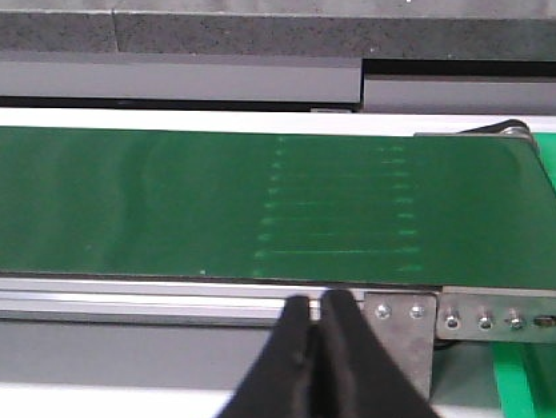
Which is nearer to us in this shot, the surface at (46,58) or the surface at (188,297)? surface at (188,297)
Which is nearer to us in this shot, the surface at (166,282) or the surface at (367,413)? surface at (367,413)
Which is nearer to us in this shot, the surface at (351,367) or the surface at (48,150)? surface at (351,367)
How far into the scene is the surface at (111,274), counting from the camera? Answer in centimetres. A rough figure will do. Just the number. 31
